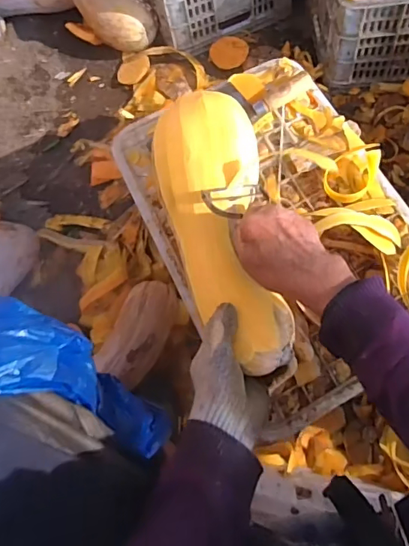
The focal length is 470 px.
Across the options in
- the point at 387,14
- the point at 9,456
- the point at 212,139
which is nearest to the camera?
the point at 9,456

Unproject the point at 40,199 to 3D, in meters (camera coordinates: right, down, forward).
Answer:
(-0.350, -0.165, 1.061)

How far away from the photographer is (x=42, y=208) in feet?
3.465

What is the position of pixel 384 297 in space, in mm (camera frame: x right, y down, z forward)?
(162, 21, 421)

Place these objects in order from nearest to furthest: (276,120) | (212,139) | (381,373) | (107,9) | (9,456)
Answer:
(381,373) → (9,456) → (212,139) → (276,120) → (107,9)

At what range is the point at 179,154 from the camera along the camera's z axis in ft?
1.937

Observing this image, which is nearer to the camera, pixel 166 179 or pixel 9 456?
pixel 9 456

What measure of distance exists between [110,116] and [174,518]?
899 millimetres

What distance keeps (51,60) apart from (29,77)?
67 mm

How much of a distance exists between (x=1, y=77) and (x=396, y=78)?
95.7 cm

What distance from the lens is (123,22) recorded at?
40.41 inches

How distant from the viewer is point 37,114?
1130mm

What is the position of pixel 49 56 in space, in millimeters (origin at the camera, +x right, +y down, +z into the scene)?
(-393, -549, 1182)

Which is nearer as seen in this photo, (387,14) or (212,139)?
(212,139)

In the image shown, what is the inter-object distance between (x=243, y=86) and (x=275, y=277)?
1.314ft

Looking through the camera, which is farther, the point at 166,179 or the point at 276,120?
the point at 276,120

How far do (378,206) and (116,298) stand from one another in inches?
21.27

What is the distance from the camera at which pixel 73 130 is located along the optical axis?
3.612 ft

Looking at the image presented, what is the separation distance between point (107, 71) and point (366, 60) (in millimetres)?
626

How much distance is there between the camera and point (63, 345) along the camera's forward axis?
484mm

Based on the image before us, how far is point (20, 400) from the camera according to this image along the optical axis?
0.464m

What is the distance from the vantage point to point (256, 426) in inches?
20.60

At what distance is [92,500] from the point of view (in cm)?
47.5
